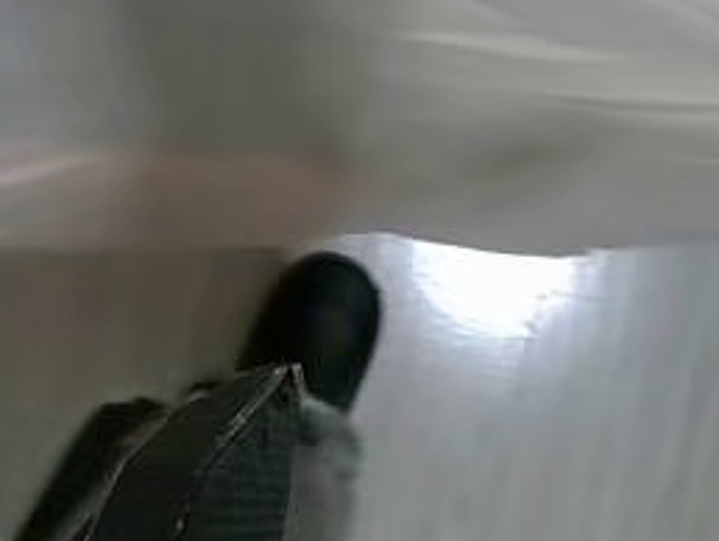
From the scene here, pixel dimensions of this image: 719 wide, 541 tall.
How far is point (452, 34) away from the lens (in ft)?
0.69

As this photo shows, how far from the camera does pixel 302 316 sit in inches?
25.89

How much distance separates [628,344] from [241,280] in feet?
0.79

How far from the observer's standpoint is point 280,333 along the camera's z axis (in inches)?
25.99

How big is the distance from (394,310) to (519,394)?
3.67 inches

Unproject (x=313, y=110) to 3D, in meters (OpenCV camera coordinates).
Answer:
(-0.009, -0.035, 0.249)

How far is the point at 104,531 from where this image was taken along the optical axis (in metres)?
0.08

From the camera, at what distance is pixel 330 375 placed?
660 mm

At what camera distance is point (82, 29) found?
235mm

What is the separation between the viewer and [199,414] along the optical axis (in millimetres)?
100

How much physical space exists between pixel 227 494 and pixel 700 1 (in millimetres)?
148

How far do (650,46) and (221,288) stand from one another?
51.8cm

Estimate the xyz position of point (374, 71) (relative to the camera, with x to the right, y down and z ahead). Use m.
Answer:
(0.003, -0.039, 0.224)

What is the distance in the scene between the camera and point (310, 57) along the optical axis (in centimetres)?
22.6

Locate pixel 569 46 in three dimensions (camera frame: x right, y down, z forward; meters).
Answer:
(0.040, -0.042, 0.210)

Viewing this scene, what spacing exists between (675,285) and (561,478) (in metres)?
0.14

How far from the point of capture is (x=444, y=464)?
701 millimetres
